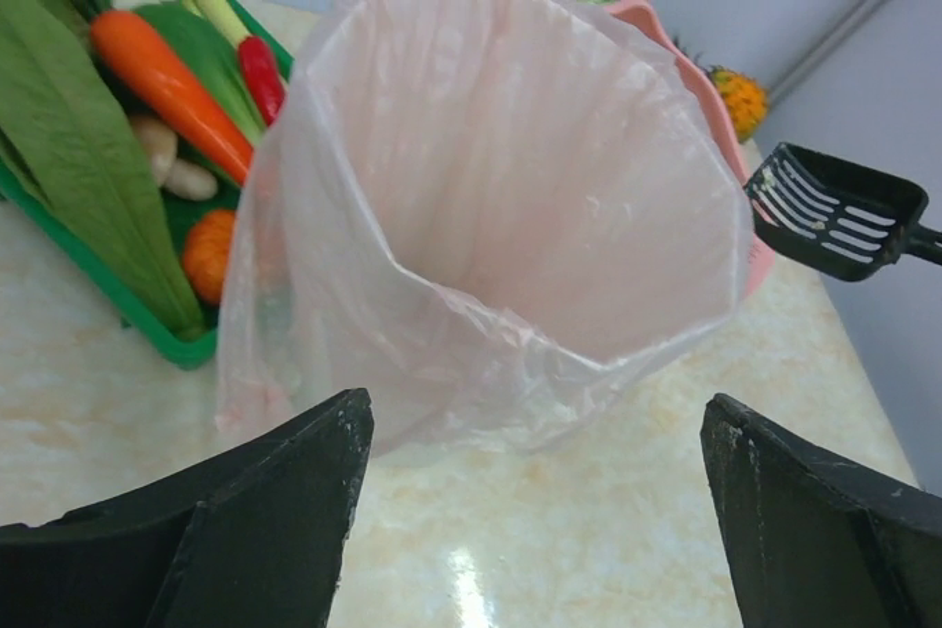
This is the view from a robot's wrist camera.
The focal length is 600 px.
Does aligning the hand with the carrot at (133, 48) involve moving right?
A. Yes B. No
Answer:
B
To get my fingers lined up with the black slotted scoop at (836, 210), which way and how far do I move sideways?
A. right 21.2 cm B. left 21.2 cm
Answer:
A
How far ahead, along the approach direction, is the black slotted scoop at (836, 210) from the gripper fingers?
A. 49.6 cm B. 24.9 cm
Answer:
B
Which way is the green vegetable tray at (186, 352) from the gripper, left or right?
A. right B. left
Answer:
B
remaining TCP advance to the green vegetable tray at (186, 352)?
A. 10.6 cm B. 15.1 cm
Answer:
B
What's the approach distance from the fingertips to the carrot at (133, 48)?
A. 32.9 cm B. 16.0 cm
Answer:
A
